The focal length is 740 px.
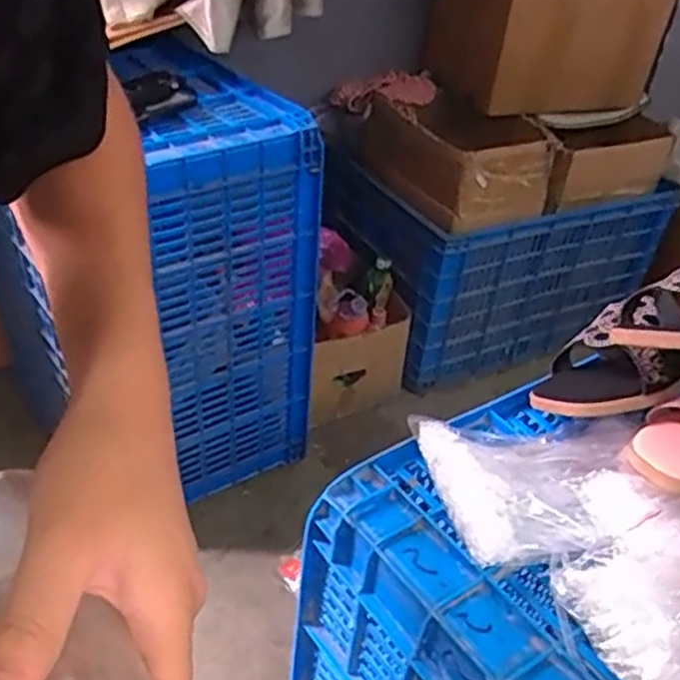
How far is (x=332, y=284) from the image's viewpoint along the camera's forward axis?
1.739 metres

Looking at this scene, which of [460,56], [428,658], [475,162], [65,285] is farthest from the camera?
[460,56]

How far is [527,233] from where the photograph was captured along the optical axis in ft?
5.230

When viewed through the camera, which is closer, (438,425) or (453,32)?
(438,425)

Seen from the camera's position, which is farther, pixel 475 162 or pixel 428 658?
pixel 475 162

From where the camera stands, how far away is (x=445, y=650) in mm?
435

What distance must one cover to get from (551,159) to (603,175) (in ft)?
0.492

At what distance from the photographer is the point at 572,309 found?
1.883 m

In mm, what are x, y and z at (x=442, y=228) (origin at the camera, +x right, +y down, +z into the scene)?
(200, -215, 1463)

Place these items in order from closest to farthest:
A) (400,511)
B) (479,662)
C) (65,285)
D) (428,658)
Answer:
(65,285), (479,662), (428,658), (400,511)

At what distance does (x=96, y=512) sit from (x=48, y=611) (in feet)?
0.121

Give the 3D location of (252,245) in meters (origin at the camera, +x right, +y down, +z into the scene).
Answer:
(-0.134, -0.142, 1.130)

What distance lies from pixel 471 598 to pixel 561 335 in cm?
155.9

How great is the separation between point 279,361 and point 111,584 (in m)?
1.050

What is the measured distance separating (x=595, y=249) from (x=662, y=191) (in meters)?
0.217

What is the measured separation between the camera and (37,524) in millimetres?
255

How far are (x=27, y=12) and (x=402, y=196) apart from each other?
53.25 inches

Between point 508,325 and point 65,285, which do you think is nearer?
point 65,285

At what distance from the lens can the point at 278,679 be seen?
1058 mm

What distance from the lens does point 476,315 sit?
165.9 cm

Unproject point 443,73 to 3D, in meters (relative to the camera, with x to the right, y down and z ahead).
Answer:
(0.230, -0.589, 1.698)

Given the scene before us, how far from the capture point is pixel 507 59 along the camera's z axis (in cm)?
156.2

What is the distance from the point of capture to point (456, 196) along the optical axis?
1.441 metres
